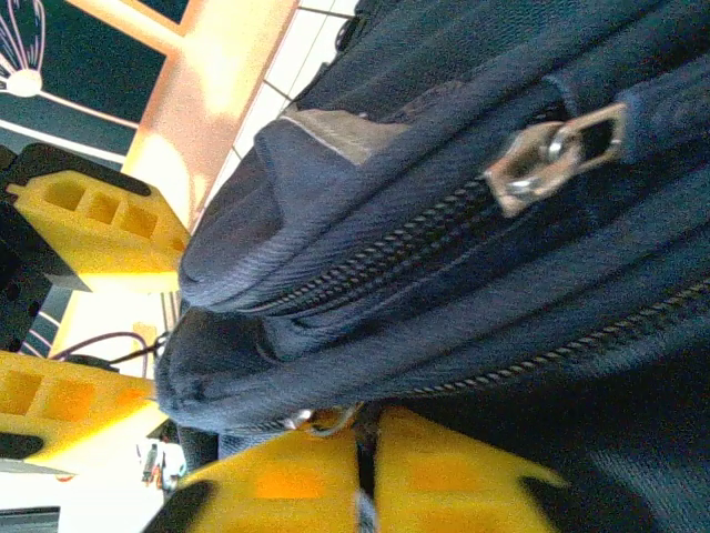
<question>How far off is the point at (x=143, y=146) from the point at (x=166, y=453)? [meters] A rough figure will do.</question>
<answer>My estimate is 0.43 meters.</answer>
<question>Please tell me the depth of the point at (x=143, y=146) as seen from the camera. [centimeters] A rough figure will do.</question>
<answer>Estimated at 64 centimeters.</answer>
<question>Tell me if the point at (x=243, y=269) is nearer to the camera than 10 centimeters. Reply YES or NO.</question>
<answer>YES.</answer>
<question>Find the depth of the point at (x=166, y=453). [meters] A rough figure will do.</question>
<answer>0.49 meters.</answer>
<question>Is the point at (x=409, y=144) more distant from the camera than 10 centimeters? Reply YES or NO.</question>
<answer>NO.</answer>
